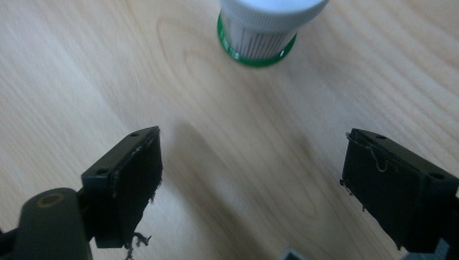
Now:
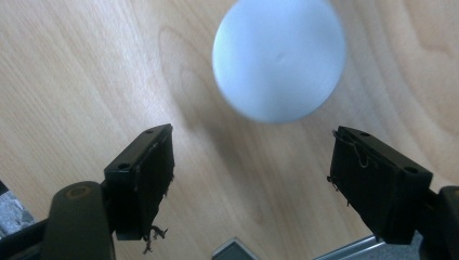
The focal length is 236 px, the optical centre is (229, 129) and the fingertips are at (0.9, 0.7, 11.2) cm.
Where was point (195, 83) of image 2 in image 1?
[202, 66]
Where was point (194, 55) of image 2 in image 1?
[195, 38]
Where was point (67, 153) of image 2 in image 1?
[74, 174]
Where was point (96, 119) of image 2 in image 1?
[103, 127]
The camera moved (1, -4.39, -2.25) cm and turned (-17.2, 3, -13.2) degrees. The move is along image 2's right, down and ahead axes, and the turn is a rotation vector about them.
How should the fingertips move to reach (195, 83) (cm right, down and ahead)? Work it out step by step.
Same point in image 1: (202, 66)
Lens distortion: small
With the camera's turn undone = (202, 66) rotated by (17.2, -3, 13.2) degrees = (211, -27)
Parallax in y = -27 - 83 = -110 px
Pixels from centre = -27 - 129 = -156 px
Depth = (focal length · move down - pixels from centre · move ahead) / parallax = (236 · (-4.39) - (-156) · (-2.25)) / (-110) = (-1036.04 - 351) / (-110) = -1387.04 / (-110) = 12.6 cm
Right of the camera = (x - centre x) · depth / focal length = (195 - 229) · 12.6 / 236 = -1.8 cm
Down from the camera = (y - centre y) · depth / focal length = (83 - 129) · 12.6 / 236 = -2.5 cm
Offset = (right, down, depth) - fingertips = (-1.8, -2.5, 12.6) - (0.9, 0.7, 11.2) = (-2.7, -3.2, 1.4) cm
Would the fingertips close on that exact spot? no
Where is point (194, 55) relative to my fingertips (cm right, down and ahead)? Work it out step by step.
Same point in image 1: (195, 38)
Lens distortion: small
With the camera's turn undone = (195, 38) rotated by (17.2, -3, 13.2) degrees = (210, -66)
Parallax in y = -66 - 55 = -121 px
Pixels from centre = -66 - 129 = -195 px
Depth = (focal length · move down - pixels from centre · move ahead) / parallax = (236 · (-4.39) - (-195) · (-2.25)) / (-121) = (-1036.04 - 438.75) / (-121) = -1474.79 / (-121) = 12.2 cm
Right of the camera = (x - centre x) · depth / focal length = (194 - 229) · 12.2 / 236 = -1.8 cm
Down from the camera = (y - centre y) · depth / focal length = (55 - 129) · 12.2 / 236 = -3.8 cm
Offset = (right, down, depth) - fingertips = (-1.8, -3.8, 12.2) - (0.9, 0.7, 11.2) = (-2.7, -4.5, 1.0) cm
Would the fingertips close on that exact spot? no
